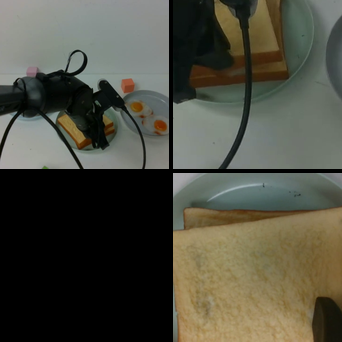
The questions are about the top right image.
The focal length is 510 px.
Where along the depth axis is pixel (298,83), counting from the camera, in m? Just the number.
0.552
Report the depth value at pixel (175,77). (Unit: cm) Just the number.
42.0
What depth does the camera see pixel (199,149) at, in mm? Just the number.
519
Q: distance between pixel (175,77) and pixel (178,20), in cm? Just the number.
4.9
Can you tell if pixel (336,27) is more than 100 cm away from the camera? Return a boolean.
false
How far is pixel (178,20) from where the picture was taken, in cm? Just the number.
39.9
